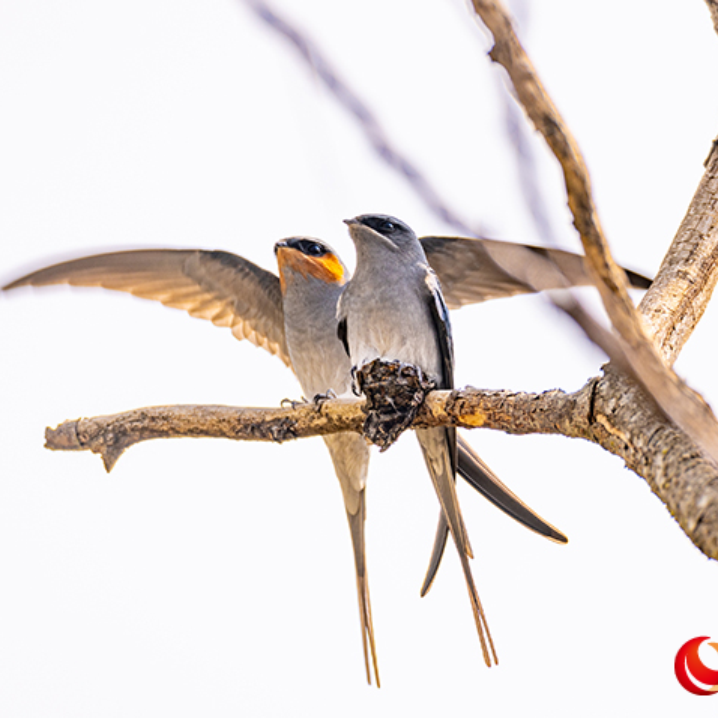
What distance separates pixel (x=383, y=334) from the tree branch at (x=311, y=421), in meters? 0.071m
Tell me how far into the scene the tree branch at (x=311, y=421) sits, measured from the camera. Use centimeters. 58.0cm
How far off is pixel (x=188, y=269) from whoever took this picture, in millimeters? 756mm
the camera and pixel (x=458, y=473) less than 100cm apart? yep
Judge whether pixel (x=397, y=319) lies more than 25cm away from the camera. yep
